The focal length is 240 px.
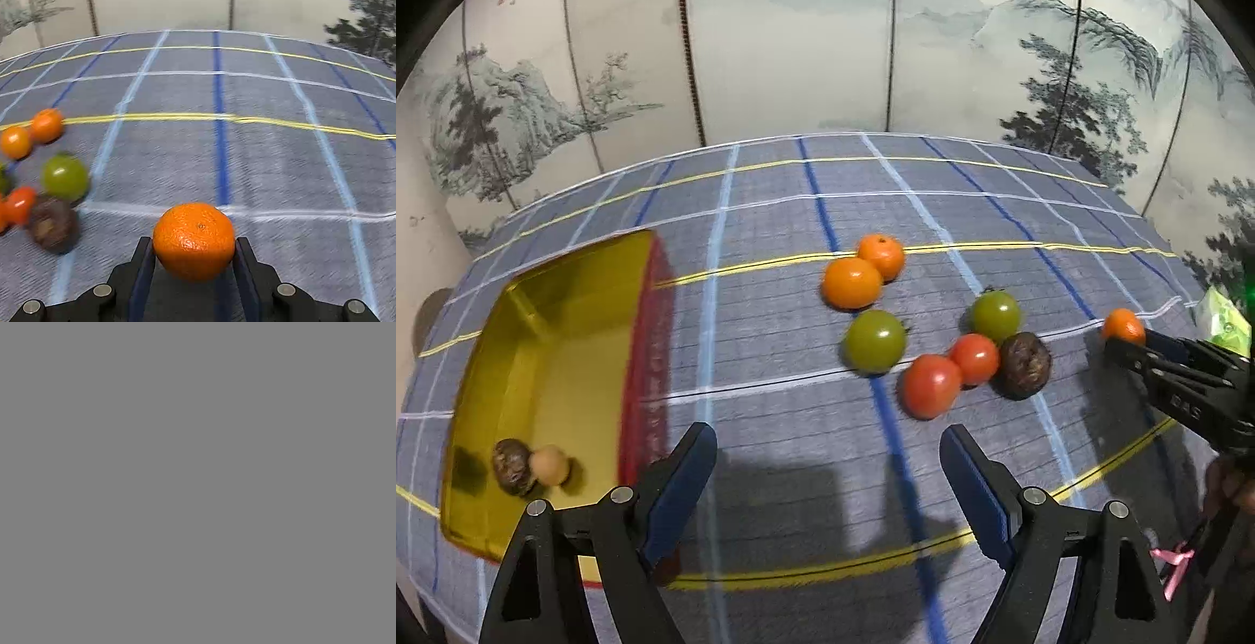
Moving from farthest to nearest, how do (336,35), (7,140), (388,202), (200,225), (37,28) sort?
(37,28), (336,35), (7,140), (388,202), (200,225)

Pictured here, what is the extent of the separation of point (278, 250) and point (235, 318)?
0.167ft

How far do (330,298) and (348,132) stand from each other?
0.601ft

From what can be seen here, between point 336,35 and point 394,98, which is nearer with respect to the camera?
point 394,98

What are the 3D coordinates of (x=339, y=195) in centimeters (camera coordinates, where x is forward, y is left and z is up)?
(17.1, -11.4, -2.6)

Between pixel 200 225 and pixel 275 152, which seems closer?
pixel 200 225

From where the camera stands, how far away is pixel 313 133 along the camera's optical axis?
22.4 cm

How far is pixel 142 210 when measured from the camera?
0.165 meters

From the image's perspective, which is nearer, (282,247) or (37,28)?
(282,247)

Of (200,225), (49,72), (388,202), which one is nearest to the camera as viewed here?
(200,225)

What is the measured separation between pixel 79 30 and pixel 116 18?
19.8 centimetres

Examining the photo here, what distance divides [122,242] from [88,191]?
2.19 inches

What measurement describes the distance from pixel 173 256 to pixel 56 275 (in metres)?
0.094

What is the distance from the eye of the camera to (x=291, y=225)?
0.504 ft

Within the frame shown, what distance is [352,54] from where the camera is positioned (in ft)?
1.430

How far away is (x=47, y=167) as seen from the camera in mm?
151

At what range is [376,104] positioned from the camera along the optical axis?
0.283m

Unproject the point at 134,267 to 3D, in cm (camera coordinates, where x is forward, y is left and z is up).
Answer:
(8.6, 2.5, -4.1)

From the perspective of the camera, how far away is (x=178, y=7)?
2.331 feet

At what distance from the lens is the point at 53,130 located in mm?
211

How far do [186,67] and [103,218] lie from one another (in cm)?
24.8

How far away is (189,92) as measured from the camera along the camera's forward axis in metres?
0.275

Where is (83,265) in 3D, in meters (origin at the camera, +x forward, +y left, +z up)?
(0.134, 0.074, -0.067)
